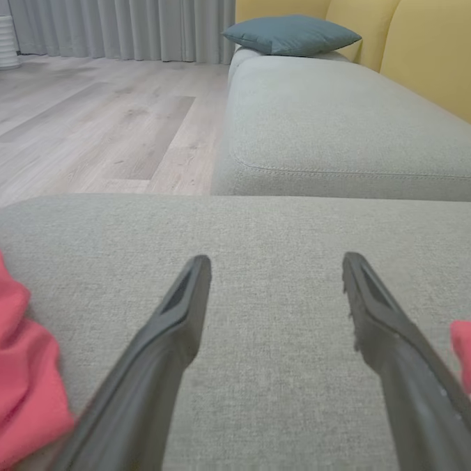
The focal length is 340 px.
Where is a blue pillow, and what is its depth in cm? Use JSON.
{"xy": [297, 34], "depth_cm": 143.8}
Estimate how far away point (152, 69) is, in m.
2.837
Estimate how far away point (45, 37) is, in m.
3.070
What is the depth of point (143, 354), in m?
0.069
